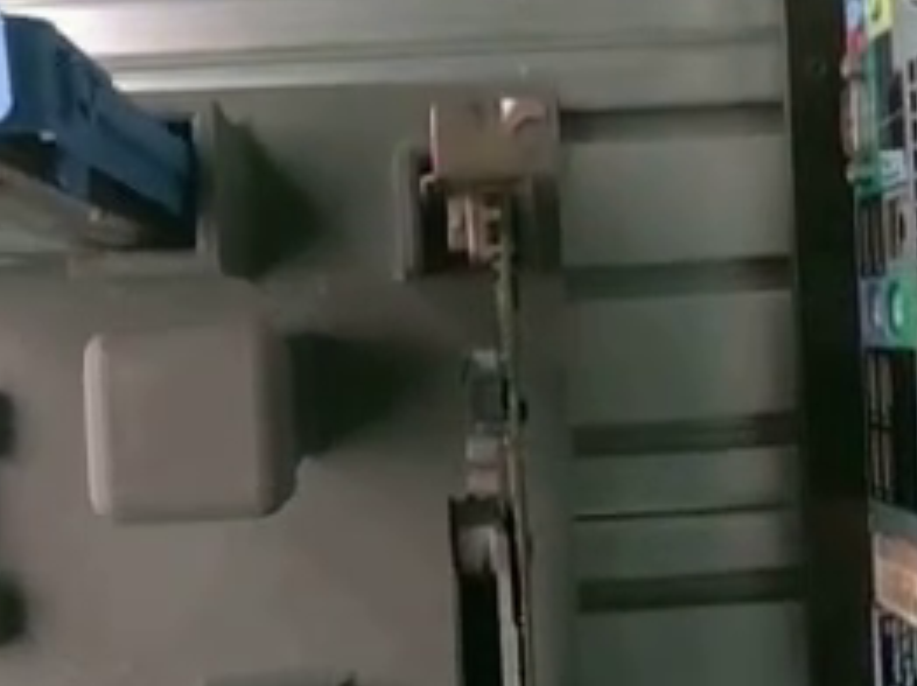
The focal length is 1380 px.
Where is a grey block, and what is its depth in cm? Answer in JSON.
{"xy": [190, 400], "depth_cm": 20.2}
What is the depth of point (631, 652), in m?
0.35
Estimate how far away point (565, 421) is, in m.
0.35
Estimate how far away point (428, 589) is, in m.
0.35
